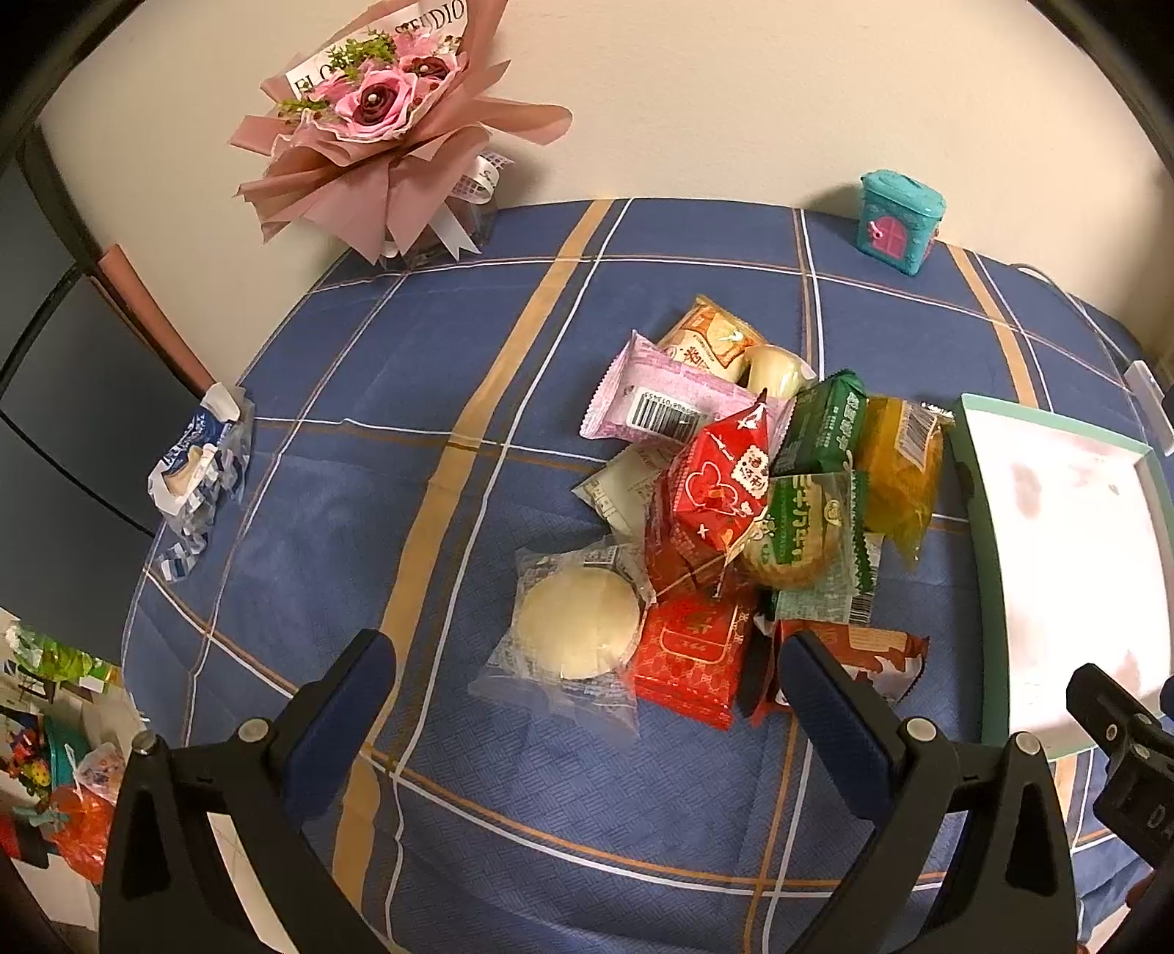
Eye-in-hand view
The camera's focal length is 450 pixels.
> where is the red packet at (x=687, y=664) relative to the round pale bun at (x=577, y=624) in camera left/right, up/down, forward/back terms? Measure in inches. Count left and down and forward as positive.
-2.0, 0.9, 0.3
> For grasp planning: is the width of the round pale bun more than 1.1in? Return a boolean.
true
